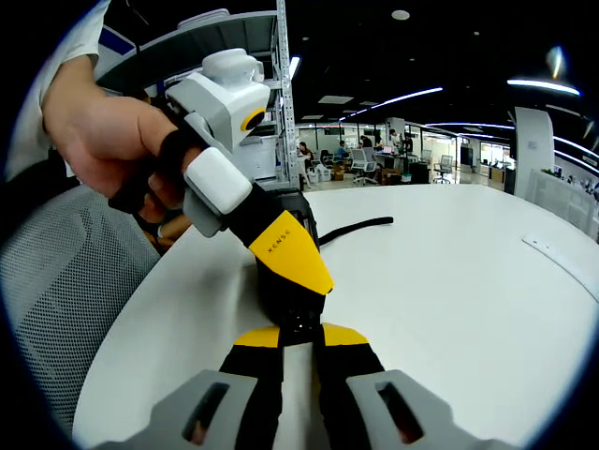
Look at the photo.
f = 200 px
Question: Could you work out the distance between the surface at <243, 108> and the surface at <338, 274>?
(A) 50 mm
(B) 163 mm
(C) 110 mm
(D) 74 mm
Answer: (B) 163 mm

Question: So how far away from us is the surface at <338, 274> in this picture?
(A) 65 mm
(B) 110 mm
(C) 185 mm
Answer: (C) 185 mm

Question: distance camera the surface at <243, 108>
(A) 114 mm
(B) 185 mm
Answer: (A) 114 mm

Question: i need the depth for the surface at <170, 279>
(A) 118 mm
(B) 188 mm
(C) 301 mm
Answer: (B) 188 mm

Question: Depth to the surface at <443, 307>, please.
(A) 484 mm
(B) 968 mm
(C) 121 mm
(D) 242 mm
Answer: (C) 121 mm

